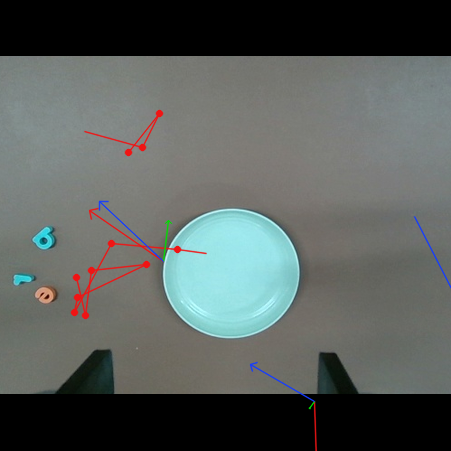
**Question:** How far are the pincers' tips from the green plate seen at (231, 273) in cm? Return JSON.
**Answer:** {"answer_cm": 36.7}

